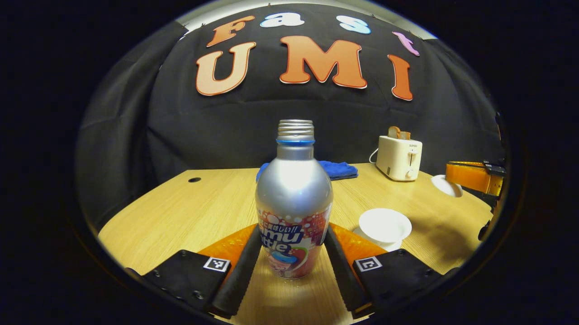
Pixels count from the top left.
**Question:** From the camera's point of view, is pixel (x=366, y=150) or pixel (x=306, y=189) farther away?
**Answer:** pixel (x=366, y=150)

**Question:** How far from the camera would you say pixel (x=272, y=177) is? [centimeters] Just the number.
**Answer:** 9.3

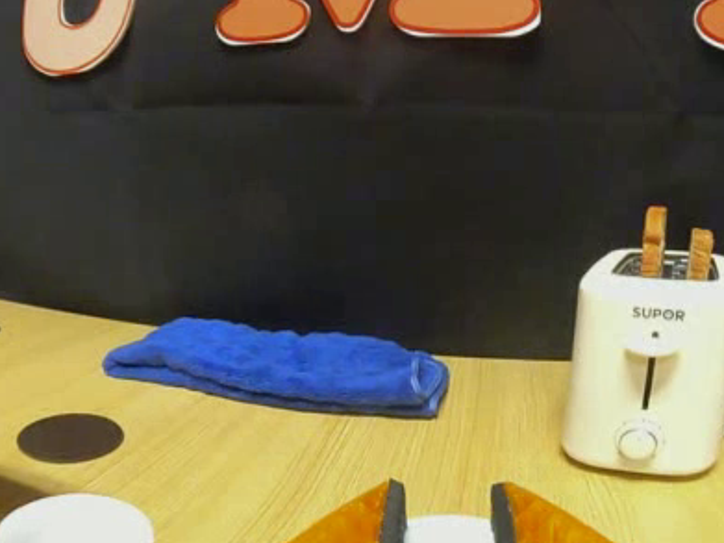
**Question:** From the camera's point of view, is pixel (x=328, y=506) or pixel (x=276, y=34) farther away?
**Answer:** pixel (x=276, y=34)

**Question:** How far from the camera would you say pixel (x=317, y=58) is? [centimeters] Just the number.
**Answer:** 61.9

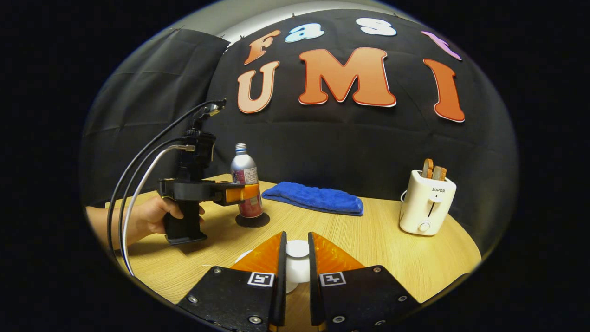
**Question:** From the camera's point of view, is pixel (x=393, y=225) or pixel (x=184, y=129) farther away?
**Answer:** pixel (x=184, y=129)

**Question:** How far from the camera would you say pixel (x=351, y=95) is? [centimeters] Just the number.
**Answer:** 46.3

